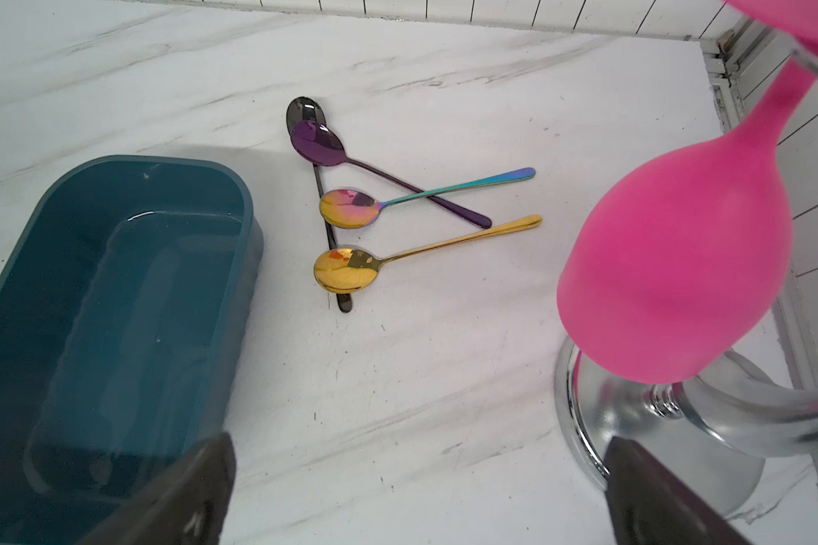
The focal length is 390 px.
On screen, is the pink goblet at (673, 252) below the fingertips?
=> No.
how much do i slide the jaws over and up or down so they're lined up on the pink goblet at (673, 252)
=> Right 3.7 in, up 0.7 in.
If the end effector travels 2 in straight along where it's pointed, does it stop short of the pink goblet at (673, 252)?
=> Yes.
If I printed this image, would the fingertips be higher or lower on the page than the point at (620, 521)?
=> Higher.
